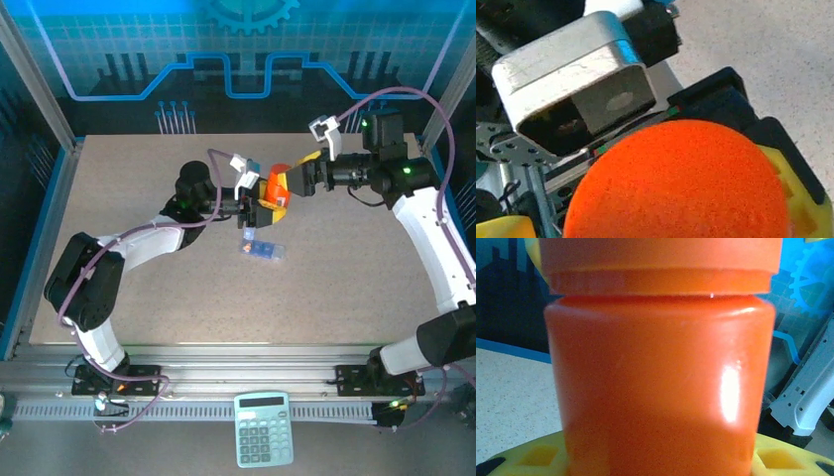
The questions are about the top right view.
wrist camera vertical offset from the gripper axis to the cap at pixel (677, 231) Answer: Around 0.4 inches up, I think.
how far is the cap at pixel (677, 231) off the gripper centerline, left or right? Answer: Should be 0.3 inches left.
